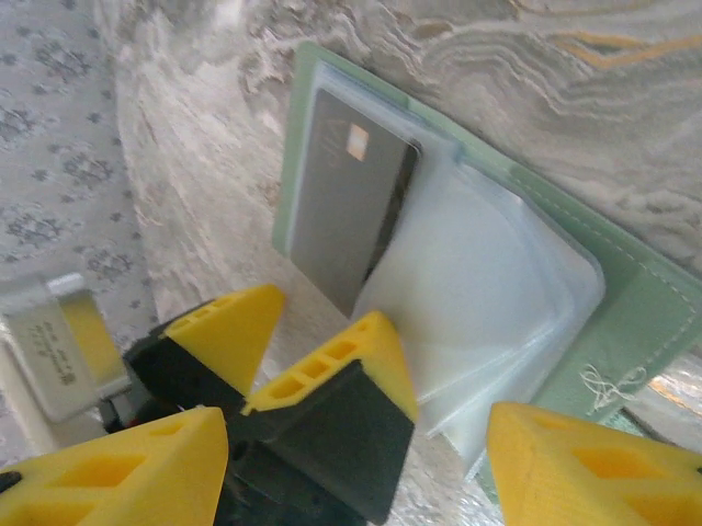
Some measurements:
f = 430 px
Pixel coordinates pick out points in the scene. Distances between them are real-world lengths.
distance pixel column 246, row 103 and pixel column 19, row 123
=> 0.366 metres
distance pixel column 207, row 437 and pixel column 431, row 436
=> 0.117 metres
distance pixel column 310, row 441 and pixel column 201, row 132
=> 0.234 metres
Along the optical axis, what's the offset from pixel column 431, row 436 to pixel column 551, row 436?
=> -0.103 metres
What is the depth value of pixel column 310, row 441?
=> 0.121 metres
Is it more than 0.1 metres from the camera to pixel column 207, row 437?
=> no
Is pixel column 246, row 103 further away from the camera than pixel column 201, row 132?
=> no
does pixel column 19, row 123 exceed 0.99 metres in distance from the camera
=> no
